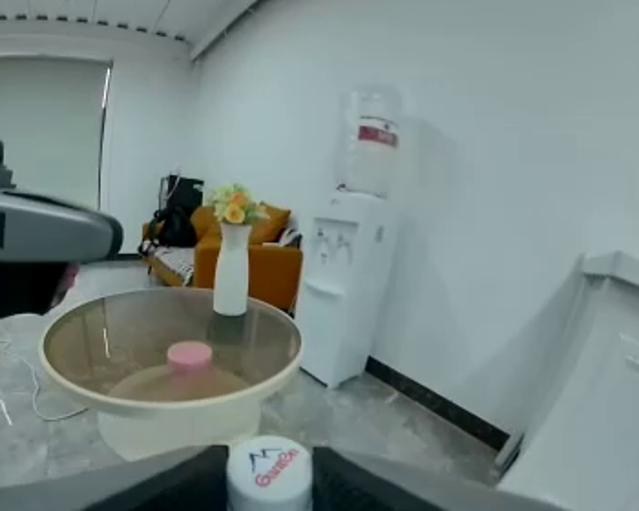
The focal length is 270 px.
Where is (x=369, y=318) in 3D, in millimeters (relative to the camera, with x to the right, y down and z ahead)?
(243, 293, 1289)

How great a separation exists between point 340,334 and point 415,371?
1.414 ft

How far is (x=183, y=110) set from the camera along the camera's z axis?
11.003ft

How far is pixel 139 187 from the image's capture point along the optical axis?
123.86 inches

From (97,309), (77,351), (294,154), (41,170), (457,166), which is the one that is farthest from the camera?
(41,170)

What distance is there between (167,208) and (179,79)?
7.592 ft

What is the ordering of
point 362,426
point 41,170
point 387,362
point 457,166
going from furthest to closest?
point 41,170
point 387,362
point 457,166
point 362,426

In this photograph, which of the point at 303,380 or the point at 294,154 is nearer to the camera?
the point at 303,380

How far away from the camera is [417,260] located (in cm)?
126.7

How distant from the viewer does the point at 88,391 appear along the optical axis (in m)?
0.29

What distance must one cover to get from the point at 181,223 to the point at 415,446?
2317 mm

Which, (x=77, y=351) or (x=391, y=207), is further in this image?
(x=391, y=207)

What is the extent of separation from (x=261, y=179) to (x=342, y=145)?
1.12 metres

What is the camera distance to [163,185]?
9.760ft

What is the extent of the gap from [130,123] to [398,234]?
139.67 inches

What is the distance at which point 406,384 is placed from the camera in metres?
1.25

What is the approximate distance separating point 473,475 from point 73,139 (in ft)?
14.99

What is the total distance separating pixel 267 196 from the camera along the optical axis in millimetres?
2144

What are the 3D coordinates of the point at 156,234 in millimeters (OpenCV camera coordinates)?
(-1473, -237, 2261)

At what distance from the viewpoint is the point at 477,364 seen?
40.70 inches

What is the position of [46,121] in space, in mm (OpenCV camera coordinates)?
(-3111, -1808, 2260)

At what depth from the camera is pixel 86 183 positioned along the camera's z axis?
9.013 ft

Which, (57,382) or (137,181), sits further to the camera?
(137,181)
